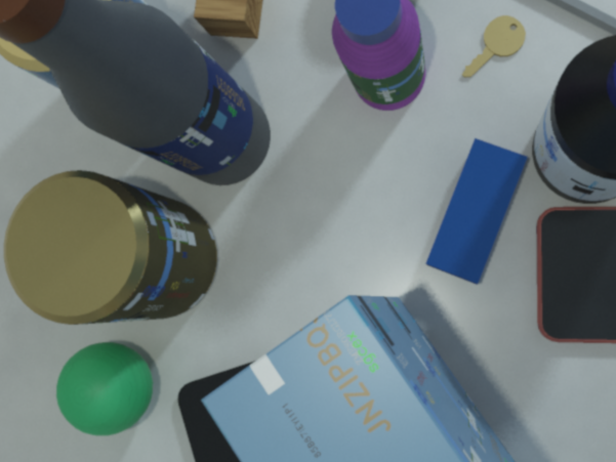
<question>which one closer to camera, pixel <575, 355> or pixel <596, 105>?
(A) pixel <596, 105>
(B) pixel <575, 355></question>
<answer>(A)</answer>
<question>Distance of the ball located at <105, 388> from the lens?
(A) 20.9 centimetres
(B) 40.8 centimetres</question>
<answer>(B)</answer>
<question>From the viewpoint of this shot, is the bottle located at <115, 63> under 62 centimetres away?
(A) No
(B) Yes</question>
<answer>(B)</answer>
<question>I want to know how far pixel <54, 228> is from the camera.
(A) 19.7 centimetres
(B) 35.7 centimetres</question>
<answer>(B)</answer>
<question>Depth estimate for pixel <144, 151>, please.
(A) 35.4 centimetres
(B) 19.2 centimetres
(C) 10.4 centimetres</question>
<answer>(A)</answer>
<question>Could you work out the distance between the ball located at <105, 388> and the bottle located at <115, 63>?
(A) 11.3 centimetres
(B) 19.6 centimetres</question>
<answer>(B)</answer>
